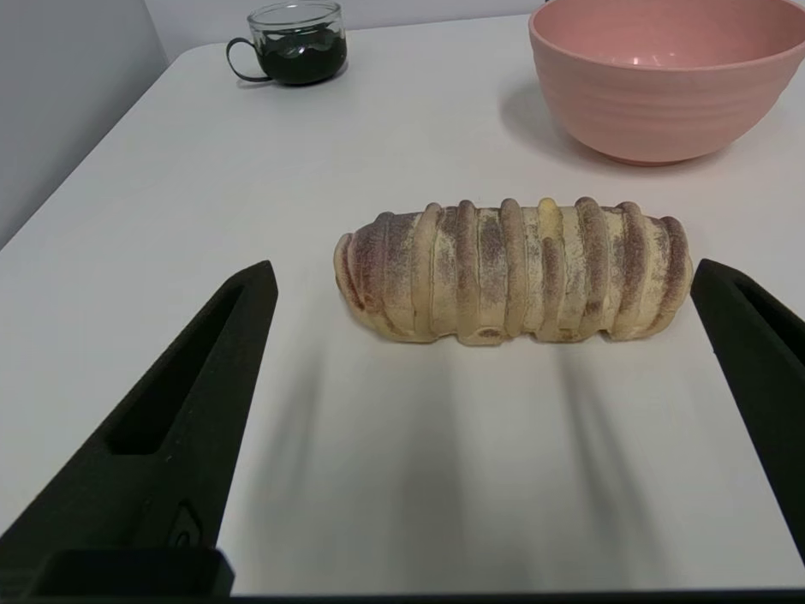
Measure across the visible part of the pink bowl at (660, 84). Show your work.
True size: about 13.1 cm
Edges: (538, 75), (792, 75)
Size in pixels = 792 - 538 = 254 px
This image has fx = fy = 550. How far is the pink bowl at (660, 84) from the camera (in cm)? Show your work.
Distance = focal length * true size / size in pixels = 550 * 13.1 / 254 = 28.4 cm
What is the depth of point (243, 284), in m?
0.120
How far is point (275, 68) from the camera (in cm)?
46.9
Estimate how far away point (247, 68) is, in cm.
52.6
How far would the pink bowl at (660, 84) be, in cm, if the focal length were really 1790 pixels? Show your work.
Distance = focal length * true size / size in pixels = 1790 * 13.1 / 254 = 92.3 cm
